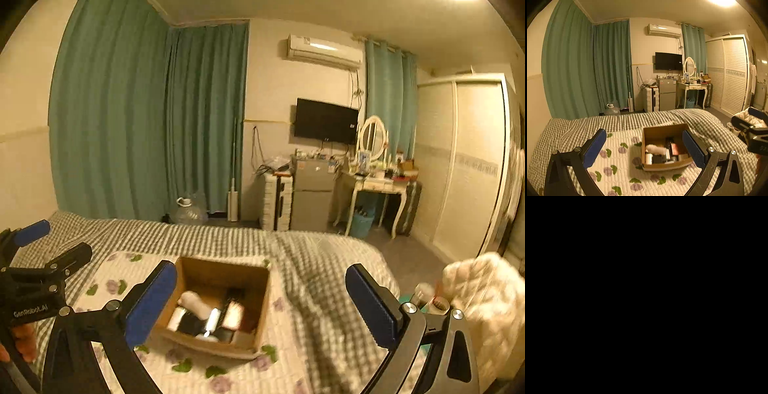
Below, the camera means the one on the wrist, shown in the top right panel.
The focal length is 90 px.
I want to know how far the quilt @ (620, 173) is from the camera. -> 294 mm.
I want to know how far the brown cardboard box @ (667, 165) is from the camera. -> 275 mm.
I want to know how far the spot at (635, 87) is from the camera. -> 2227 mm.
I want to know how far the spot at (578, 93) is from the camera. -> 1183 mm.
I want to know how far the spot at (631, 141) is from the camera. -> 468 mm.
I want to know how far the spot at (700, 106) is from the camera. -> 2275 mm.
